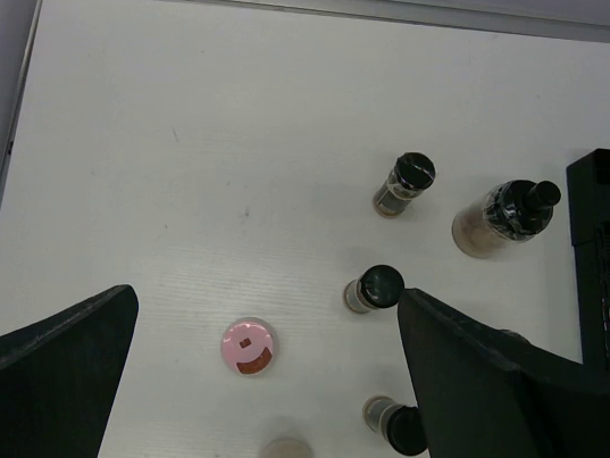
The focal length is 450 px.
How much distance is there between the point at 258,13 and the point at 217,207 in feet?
0.899

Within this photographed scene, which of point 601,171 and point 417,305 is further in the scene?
point 601,171

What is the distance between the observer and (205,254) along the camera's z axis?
1.668ft

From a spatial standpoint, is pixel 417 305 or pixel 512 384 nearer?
pixel 512 384

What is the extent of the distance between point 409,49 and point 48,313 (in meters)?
0.554

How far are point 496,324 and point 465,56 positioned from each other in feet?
1.158

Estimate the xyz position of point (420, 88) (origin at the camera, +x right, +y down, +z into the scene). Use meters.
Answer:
(0.150, -0.183, 0.589)

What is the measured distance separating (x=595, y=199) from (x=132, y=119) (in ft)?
1.821

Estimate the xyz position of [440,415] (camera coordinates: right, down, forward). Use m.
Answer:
(0.034, 0.047, 0.112)

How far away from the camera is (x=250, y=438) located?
46.4 centimetres

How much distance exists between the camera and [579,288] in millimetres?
533

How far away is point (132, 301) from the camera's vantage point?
0.475 feet

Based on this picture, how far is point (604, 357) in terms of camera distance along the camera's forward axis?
485 millimetres

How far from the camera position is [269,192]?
0.534 m

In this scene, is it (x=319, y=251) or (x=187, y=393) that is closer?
(x=187, y=393)

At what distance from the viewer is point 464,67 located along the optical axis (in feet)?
1.981

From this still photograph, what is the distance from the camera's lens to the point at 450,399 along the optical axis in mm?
105

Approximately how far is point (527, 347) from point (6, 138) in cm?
62.1

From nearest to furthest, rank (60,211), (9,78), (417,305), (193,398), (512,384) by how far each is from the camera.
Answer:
(512,384)
(417,305)
(193,398)
(60,211)
(9,78)

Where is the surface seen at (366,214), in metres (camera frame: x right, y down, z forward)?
(0.073, -0.017, 0.539)

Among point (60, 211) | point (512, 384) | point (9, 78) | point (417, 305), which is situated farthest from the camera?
point (9, 78)

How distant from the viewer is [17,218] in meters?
0.498

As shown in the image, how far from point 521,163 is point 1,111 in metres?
0.657
